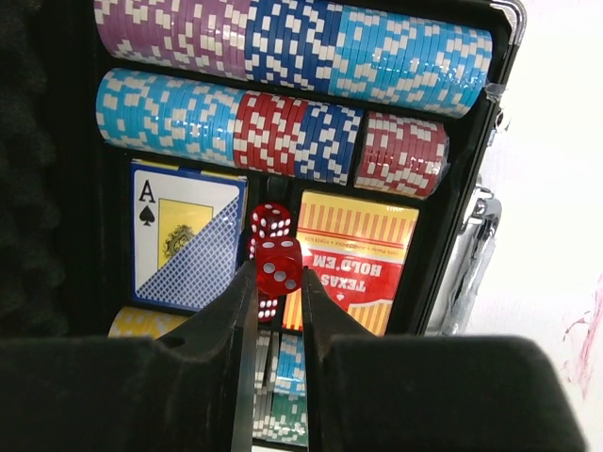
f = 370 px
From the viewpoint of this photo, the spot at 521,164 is 22.0 cm away.
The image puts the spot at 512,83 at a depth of 20.4 cm.
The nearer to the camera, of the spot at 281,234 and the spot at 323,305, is the spot at 323,305.
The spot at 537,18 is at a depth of 19.3 cm.
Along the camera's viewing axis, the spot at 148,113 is 17.3 cm out.
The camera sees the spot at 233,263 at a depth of 22.1 cm.
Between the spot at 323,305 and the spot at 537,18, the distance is 19.9 cm.
